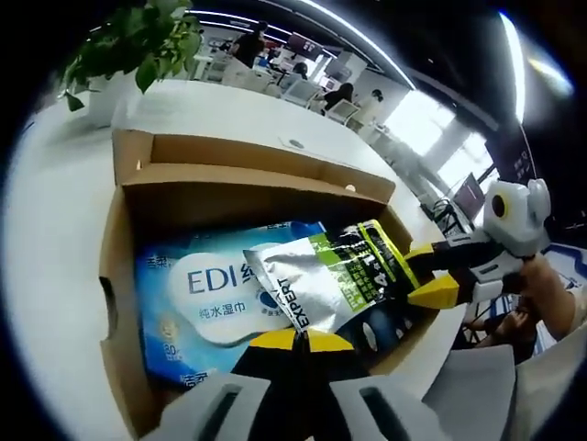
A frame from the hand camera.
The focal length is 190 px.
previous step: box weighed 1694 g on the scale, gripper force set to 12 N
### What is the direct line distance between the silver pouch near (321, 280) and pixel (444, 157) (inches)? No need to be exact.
191 inches or so.

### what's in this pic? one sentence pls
A fisheye view of an open cardboard box on a white table, holding a blue EDI pack and a silver and green pouch, with yellow-tipped grippers reaching in.

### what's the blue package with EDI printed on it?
a pack of wet wipes

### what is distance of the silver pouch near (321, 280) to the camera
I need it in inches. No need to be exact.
5 inches.

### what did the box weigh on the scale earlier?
1694 g

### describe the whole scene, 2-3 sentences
An open cardboard box with packaged goods in it sits on a white table, and a gripper with yellow tips on the right is at the silver and green pouch. A leafy plant in a white pot stands at the upper left. Behind it is an office with people at desks, white chairs, bright windows and strip lights on a dark ceiling.

